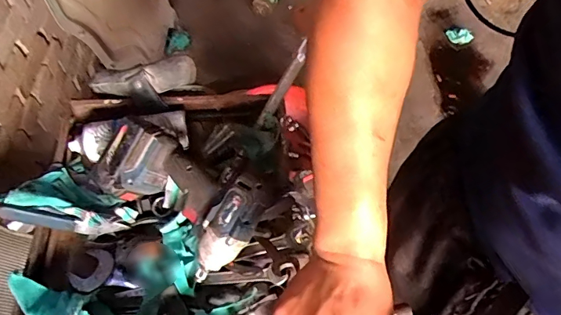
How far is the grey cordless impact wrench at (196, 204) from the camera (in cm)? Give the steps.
Edges: (215, 128), (215, 271)
True size across the view ~ 19.8 cm
Apparent size = 271 - 128 = 143 px
Focal length ~ 440 px
Distance = focal length * true size / apparent size = 440 * 19.8 / 143 = 60.9 cm
